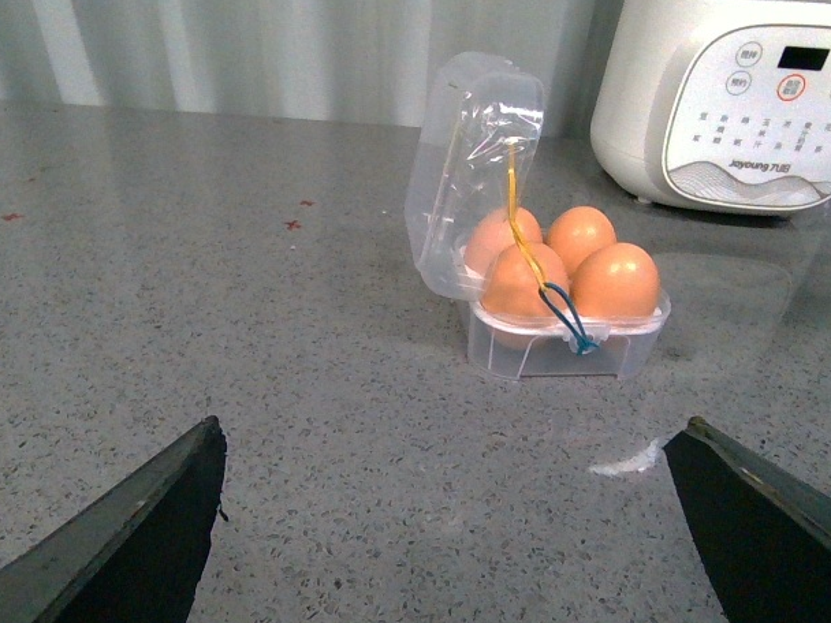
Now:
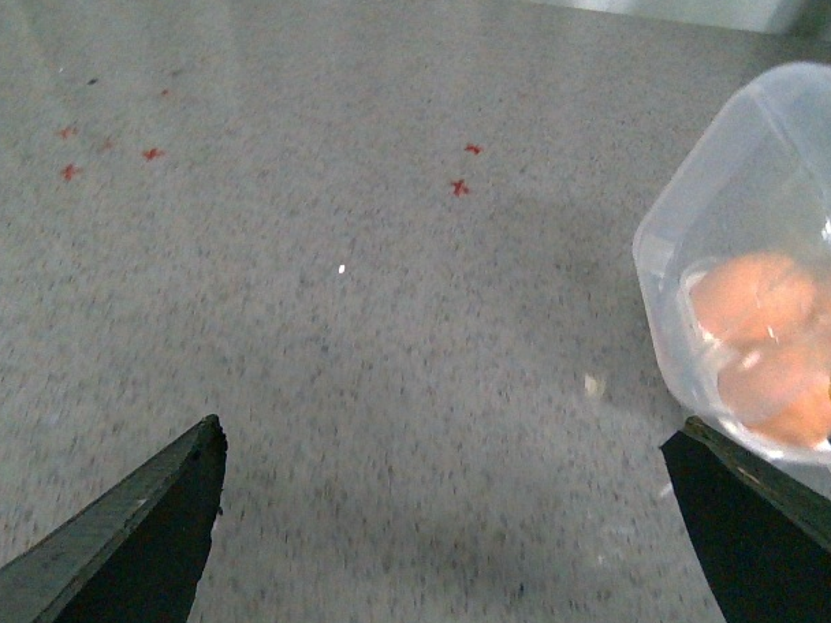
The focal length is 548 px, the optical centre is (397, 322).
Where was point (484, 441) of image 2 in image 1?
[297, 373]
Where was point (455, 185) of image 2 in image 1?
[289, 224]
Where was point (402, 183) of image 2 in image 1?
[243, 225]
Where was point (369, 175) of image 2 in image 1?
[214, 222]
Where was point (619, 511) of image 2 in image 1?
[412, 405]
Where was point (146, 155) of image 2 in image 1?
[6, 218]
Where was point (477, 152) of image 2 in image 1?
[310, 204]
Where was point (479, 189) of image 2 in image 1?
[309, 225]
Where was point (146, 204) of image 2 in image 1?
[0, 248]
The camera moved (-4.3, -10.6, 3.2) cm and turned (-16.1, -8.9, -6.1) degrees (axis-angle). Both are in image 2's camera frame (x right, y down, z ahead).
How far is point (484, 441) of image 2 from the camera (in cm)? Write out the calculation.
Same point in image 1: (297, 373)
Lens distortion: small
Without the rotation = (297, 373) rotated by (16.1, 8.9, 6.1) degrees = (386, 212)
Shift in y = 212 - 441 = -229 px
Pixels from centre = 212 - 322 = -110 px
Depth = (focal length * move down - pixels from centre * move ahead) / shift = (548 * (-10.6) - (-110) * 3.2) / (-229) = (-5808.8 - (-352)) / (-229) = -5456.8 / (-229) = 23.8 cm
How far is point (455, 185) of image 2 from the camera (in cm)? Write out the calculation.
Same point in image 1: (289, 224)
Lens distortion: small
Without the rotation = (289, 224) rotated by (16.1, 8.9, 6.1) degrees = (390, 48)
Shift in y = 48 - 185 = -137 px
Pixels from centre = 48 - 322 = -274 px
Depth = (focal length * move down - pixels from centre * move ahead) / shift = (548 * (-10.6) - (-274) * 3.2) / (-137) = (-5808.8 - (-876.8)) / (-137) = -4932 / (-137) = 36.0 cm
